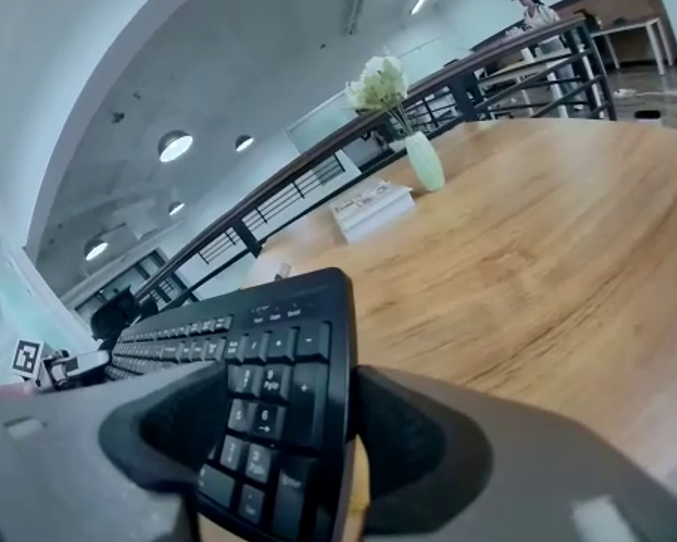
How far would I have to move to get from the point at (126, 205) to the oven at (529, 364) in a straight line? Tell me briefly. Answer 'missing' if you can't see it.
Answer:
missing
I'd like the distance from the camera to the number keys at (273, 426). Use a full sentence. Answer 'missing' if you can't see it.
Answer:
Measured from the camera, the number keys at (273, 426) are 0.08 metres away.
